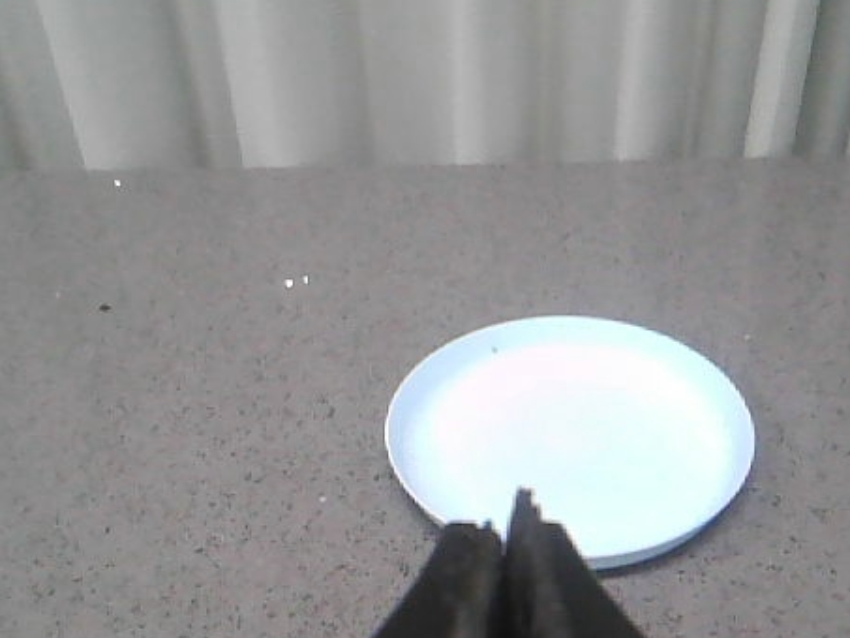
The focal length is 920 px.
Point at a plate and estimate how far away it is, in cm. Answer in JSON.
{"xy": [601, 415], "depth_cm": 49.8}
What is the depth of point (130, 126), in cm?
74.2
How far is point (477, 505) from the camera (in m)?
0.445
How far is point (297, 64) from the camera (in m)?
0.709
